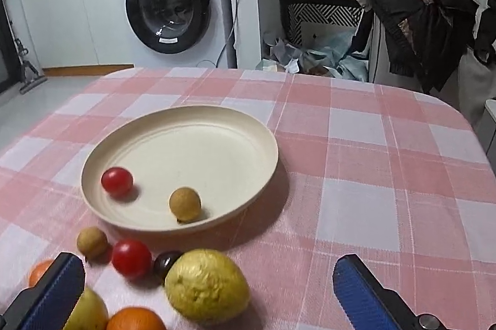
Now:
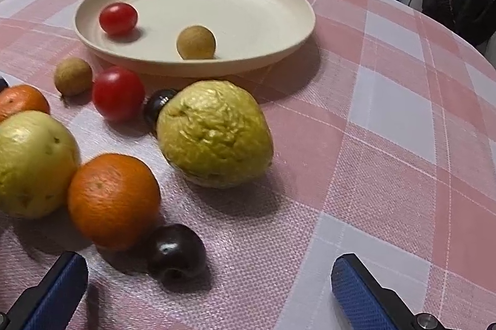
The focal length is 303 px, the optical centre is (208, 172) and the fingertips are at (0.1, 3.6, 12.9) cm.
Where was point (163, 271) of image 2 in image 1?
out of view
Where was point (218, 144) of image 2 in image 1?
[207, 301]
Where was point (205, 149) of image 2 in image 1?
[199, 306]
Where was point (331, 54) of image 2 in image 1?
[299, 175]
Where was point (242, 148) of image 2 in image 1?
[225, 300]
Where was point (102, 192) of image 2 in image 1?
out of view
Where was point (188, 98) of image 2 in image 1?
[182, 271]
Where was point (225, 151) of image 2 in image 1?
[213, 304]
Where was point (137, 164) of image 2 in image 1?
[152, 314]
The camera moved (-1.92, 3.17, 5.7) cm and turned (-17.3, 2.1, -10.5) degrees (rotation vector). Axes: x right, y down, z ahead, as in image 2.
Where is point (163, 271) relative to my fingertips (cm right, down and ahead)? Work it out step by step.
Same point in image 1: out of view, so can't triangulate
Depth ≈ 11.2 cm
Right of the camera = (x - centre x) * depth / focal length = (163 - 208) * 11.2 / 303 = -1.7 cm
Down from the camera = (y - centre y) * depth / focal length = (271 - 172) * 11.2 / 303 = 3.7 cm
Offset = (right, down, depth) - fingertips = (-1.7, 3.7, 11.2) - (0.1, 3.6, 12.9) = (-1.8, 0.1, -1.7) cm
Between the fingers? yes
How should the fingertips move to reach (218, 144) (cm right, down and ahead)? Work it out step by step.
Same point in image 1: (207, 301)
Lens distortion: too large to triangulate
Depth ≈ 11.9 cm
Right of the camera = (x - centre x) * depth / focal length = (218 - 208) * 11.9 / 303 = 0.4 cm
Down from the camera = (y - centre y) * depth / focal length = (144 - 172) * 11.9 / 303 = -1.1 cm
Offset = (right, down, depth) - fingertips = (0.4, -1.1, 11.9) - (0.1, 3.6, 12.9) = (0.3, -4.7, -1.0) cm
Between the fingers? no
